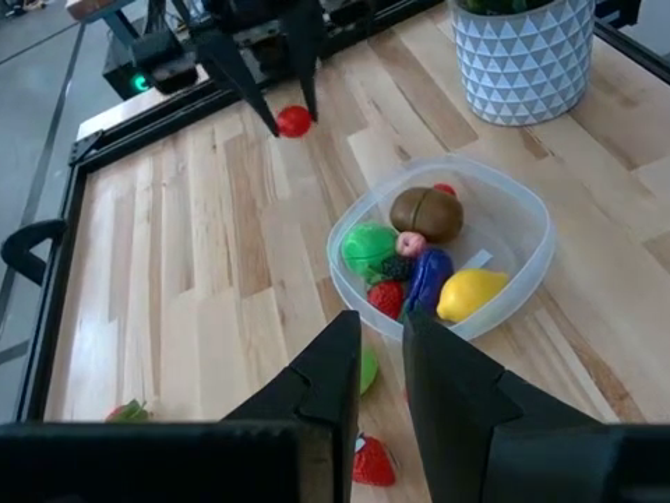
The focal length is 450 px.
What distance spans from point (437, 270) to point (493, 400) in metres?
0.305

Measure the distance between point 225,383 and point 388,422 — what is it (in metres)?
0.158

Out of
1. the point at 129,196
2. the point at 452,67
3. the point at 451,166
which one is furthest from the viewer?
the point at 129,196

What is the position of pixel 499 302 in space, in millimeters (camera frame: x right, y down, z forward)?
(122, 38, 331)

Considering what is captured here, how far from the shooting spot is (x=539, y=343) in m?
0.336

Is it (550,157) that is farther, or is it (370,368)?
(550,157)

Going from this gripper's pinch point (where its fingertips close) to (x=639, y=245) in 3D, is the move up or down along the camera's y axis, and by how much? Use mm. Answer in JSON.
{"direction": "up", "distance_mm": 25}

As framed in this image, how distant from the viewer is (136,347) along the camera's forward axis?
0.479 m

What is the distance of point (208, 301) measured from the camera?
18.95 inches

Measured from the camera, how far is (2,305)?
2.071 metres

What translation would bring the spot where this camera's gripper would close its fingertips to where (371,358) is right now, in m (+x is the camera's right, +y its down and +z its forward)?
(0.016, 0.065, 0.252)

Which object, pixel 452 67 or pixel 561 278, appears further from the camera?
pixel 452 67

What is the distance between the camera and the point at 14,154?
3.014 meters

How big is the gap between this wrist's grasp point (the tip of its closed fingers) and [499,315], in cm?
25.7

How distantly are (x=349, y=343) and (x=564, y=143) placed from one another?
1.424 ft

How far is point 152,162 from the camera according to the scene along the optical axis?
684 millimetres

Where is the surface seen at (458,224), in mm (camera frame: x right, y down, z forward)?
(108, -24, 393)

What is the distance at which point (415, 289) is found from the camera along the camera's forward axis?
0.363m

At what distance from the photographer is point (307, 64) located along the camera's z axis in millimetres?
333

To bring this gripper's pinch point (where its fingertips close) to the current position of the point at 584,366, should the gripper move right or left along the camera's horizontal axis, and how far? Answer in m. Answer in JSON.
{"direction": "right", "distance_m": 0.165}

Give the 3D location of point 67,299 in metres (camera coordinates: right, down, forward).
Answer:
(-0.331, 0.060, 0.565)

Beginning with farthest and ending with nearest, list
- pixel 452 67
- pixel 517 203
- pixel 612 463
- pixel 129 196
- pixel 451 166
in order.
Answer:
pixel 129 196 > pixel 452 67 > pixel 451 166 > pixel 517 203 > pixel 612 463

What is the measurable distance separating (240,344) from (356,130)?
295 millimetres

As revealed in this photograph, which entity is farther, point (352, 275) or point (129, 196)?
point (129, 196)

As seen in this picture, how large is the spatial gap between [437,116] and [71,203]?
1.747ft

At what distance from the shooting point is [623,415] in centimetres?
29.0

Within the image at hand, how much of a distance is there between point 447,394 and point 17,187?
3.286m
